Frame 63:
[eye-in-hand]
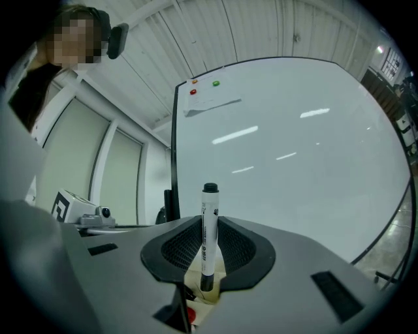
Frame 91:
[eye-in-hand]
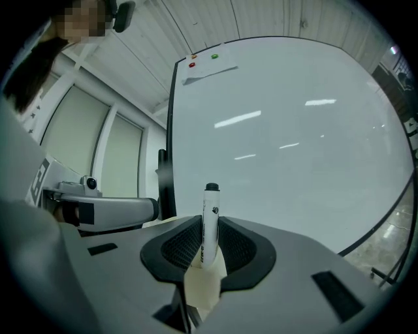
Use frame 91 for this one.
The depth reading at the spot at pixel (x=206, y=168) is 19.5 cm.
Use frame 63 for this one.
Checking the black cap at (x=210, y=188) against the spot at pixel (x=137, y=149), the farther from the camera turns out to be the spot at pixel (x=137, y=149).
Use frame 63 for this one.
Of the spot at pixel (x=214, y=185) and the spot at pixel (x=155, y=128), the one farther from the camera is the spot at pixel (x=155, y=128).
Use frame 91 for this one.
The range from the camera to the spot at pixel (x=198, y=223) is 9.4 cm.
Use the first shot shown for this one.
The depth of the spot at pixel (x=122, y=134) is 149.5 cm.
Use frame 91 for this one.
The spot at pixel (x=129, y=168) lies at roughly 151.3 cm from the camera.
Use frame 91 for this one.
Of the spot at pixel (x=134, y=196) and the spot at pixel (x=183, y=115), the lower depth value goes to the spot at pixel (x=183, y=115).
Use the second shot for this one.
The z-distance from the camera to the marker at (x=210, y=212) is 9.5 cm.
